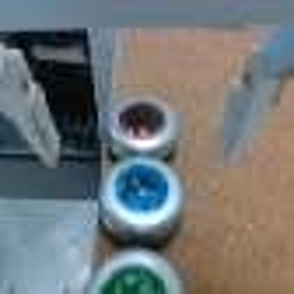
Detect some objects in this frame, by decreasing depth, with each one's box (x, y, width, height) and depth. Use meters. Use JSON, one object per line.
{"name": "black keyboard", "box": [0, 32, 98, 122], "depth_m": 1.761}
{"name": "silver green round tin", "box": [108, 94, 70, 64], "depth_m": 0.335}
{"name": "silver green round tin", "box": [102, 158, 80, 87], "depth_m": 0.284}
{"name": "silver green round tin", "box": [88, 248, 94, 46], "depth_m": 0.248}

